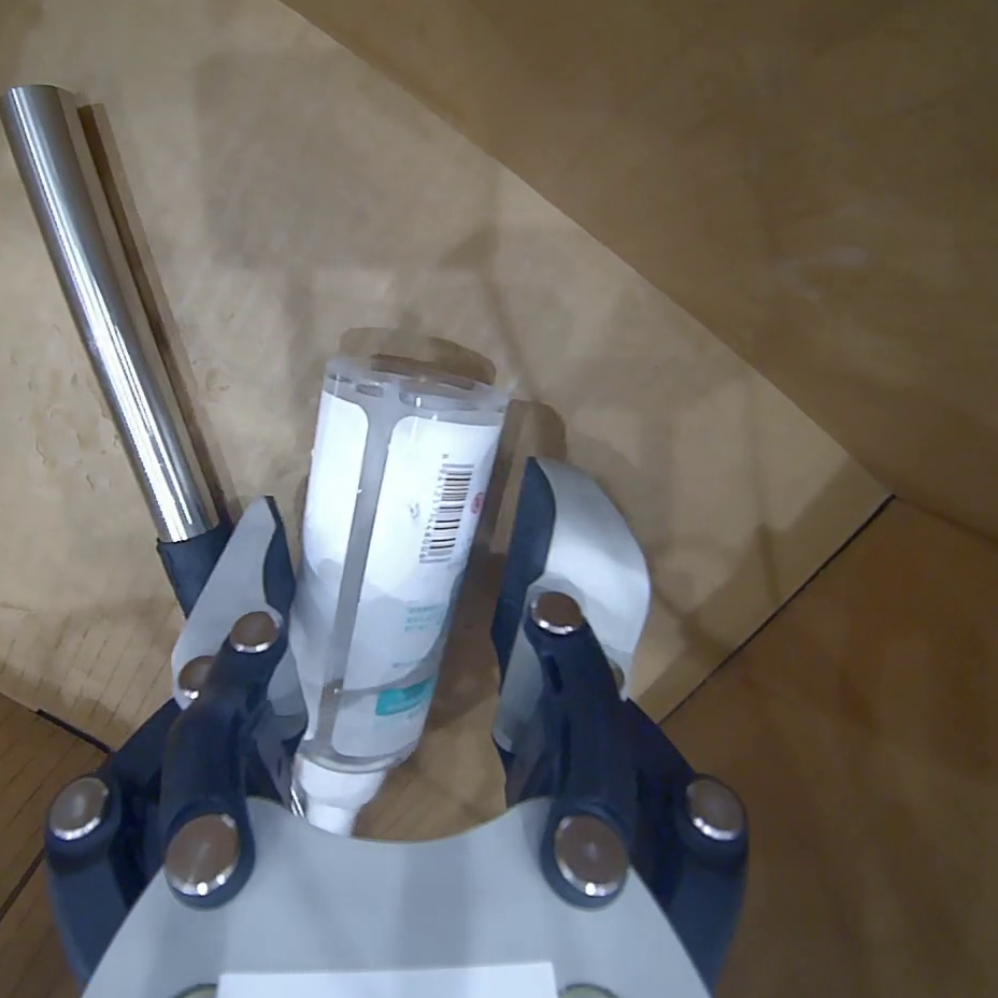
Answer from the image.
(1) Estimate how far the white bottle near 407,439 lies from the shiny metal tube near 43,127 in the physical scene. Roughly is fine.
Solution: It comes to 104 millimeters.
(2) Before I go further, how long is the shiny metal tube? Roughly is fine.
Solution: Approximately 108 millimeters.
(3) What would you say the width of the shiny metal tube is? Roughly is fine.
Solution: Roughly 15 millimeters.
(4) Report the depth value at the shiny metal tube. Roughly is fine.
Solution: 105 millimeters from the camera.
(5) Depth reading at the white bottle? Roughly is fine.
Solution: Depth: 102 millimeters.
